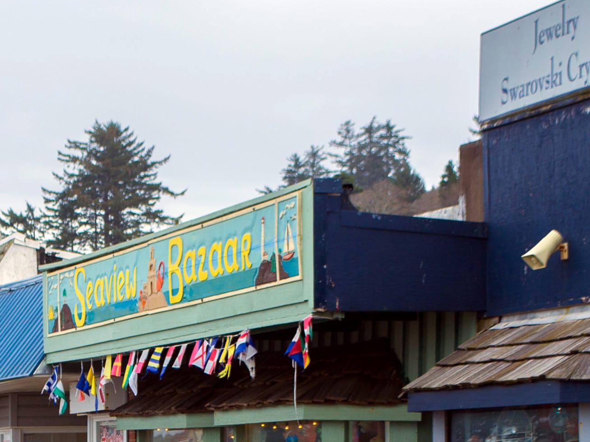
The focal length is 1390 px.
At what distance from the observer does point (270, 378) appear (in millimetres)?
12570

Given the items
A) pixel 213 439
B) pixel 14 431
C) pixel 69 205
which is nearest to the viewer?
pixel 213 439

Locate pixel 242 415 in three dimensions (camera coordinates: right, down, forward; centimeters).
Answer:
(-47, 176, 1245)

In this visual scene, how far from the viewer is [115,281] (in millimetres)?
13970

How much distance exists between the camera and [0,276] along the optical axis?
67.0 ft

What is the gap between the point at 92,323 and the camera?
47.3 feet

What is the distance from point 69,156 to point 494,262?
183 feet

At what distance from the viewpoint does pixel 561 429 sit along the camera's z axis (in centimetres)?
956

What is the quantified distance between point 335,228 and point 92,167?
55051 millimetres

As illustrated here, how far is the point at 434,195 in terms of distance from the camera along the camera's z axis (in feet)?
251

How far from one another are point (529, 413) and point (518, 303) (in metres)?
1.27

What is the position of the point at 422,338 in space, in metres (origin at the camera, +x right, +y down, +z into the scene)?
(1.07, 0.99, 11.62)

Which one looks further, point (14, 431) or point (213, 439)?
point (14, 431)

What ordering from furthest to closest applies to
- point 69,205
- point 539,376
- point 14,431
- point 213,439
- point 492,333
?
point 69,205 → point 14,431 → point 213,439 → point 492,333 → point 539,376

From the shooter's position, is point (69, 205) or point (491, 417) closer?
point (491, 417)

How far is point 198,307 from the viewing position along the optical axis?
12.2m

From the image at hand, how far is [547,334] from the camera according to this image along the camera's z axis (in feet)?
32.9

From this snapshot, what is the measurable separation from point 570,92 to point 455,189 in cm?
5349

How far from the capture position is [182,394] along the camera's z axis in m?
13.9

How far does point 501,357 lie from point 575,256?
0.95 m

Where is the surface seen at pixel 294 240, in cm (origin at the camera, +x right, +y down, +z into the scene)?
(0, 15, 1080)

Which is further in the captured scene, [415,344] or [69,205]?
[69,205]

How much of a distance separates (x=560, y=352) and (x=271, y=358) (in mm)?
4056
